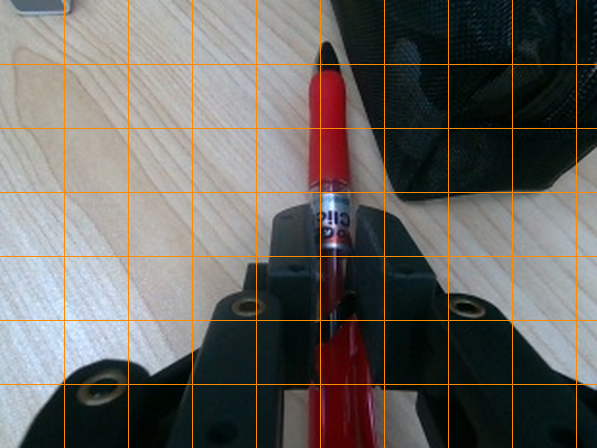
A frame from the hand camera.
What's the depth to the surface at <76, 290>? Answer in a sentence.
The camera sees the surface at <76, 290> at a depth of 10.9 centimetres.
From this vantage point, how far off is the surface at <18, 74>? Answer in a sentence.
The surface at <18, 74> appears at a camera distance of 13.7 centimetres.
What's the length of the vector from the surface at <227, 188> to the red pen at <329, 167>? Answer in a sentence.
The distance of the surface at <227, 188> from the red pen at <329, 167> is about 3.9 centimetres.
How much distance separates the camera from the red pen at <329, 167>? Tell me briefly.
The depth of the red pen at <329, 167> is 9.6 centimetres.
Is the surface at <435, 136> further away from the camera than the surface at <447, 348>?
yes
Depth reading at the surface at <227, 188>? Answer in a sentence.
The range from the camera to the surface at <227, 188> is 12.2 centimetres.
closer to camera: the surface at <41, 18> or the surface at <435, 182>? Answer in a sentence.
In this photo, of the surface at <41, 18> and the surface at <435, 182>, the one closer to the camera is the surface at <435, 182>.
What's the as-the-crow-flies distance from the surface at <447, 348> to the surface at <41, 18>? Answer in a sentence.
The segment joining the surface at <447, 348> and the surface at <41, 18> has a length of 16.9 centimetres.
